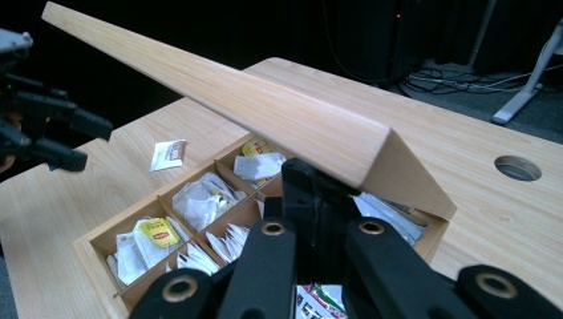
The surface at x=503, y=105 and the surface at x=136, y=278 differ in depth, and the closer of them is the surface at x=136, y=278.
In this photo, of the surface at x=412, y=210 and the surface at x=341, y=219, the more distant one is the surface at x=412, y=210.
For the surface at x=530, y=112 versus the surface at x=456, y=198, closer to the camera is the surface at x=456, y=198.
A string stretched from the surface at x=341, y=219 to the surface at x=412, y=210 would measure 19.7 centimetres.
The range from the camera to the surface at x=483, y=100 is 177.0 centimetres.
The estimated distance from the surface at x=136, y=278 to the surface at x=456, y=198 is 34.8 centimetres.
